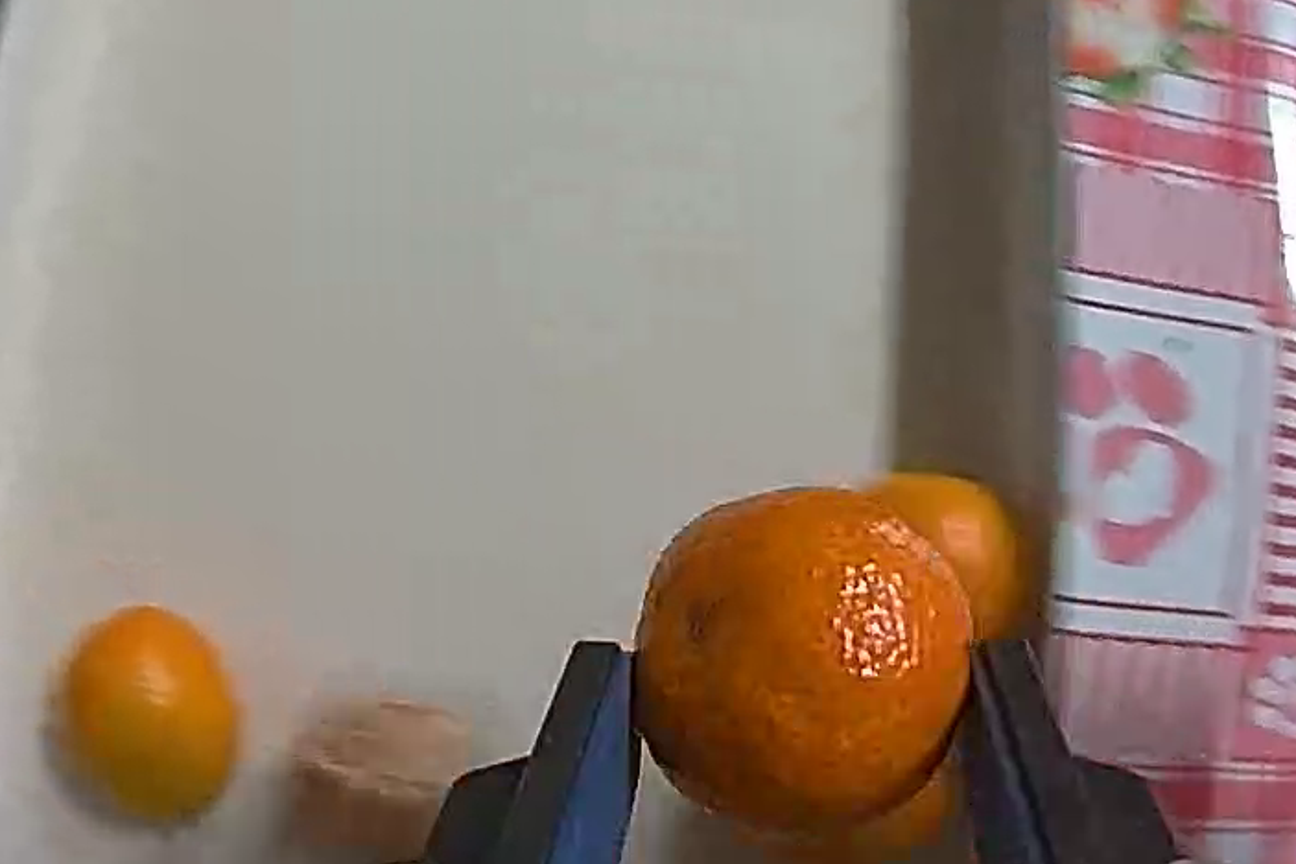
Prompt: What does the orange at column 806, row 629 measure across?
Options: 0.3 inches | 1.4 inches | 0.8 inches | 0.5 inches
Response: 1.4 inches

